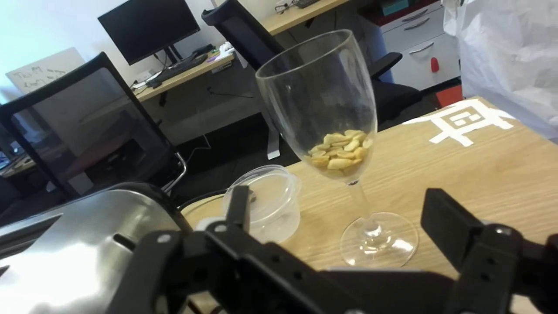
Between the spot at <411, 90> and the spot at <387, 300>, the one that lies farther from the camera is the spot at <411, 90>.
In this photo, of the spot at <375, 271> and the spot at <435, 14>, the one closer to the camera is the spot at <375, 271>.
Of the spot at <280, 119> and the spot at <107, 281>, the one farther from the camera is the spot at <280, 119>.
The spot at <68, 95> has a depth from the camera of 143.3cm.
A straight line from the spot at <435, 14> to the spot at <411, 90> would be 90.5cm long.
